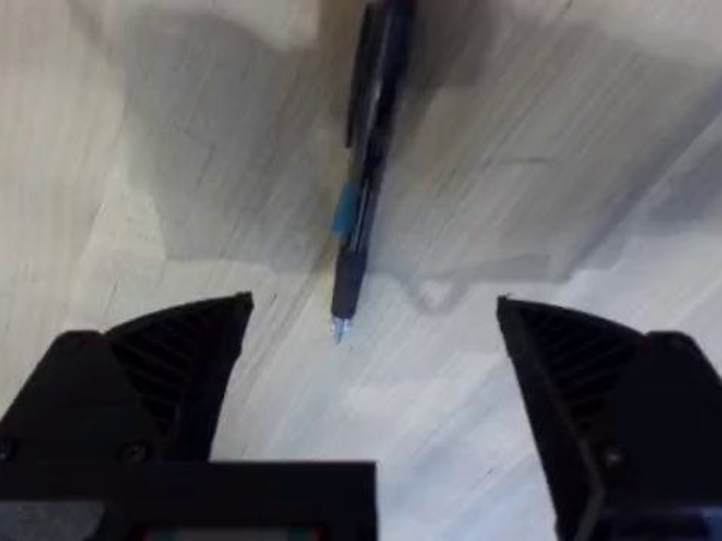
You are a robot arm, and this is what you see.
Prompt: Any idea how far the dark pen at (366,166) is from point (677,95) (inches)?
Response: 4.3 inches

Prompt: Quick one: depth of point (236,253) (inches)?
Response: 9.0 inches

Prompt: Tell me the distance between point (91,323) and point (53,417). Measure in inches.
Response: 5.1 inches

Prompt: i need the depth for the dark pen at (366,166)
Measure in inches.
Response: 7.6 inches

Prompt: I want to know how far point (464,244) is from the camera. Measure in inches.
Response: 8.8 inches

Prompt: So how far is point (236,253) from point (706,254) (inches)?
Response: 7.5 inches

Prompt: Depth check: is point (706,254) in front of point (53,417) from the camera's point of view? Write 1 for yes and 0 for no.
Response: 0

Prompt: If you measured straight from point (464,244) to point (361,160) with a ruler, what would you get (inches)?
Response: 2.3 inches

